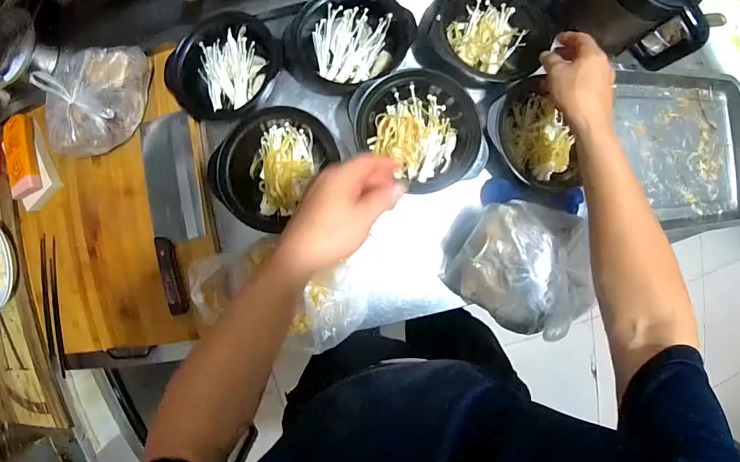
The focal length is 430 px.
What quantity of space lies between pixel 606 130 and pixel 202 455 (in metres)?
0.515

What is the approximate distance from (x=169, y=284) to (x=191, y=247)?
0.228ft

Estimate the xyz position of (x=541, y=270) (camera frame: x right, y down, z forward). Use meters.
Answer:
(0.211, 0.051, 0.500)

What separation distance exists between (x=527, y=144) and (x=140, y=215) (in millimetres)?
616

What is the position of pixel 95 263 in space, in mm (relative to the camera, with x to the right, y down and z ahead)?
(-480, 61, 637)

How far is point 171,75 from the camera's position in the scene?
1.894 ft

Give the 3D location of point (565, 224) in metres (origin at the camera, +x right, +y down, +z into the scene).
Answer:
(0.250, -0.006, 0.512)

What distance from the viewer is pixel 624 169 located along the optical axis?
0.387 metres

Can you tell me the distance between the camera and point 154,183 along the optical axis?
638 millimetres

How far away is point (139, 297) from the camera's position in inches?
24.99

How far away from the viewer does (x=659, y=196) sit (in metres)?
0.640

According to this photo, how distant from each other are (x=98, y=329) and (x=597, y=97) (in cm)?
83.9

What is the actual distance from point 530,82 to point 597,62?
7.48 inches

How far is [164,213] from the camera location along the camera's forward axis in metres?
0.630

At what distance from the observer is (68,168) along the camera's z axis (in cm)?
63.8

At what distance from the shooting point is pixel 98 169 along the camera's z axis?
632 millimetres

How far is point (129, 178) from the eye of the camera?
0.629 meters

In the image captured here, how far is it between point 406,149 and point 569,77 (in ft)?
0.844
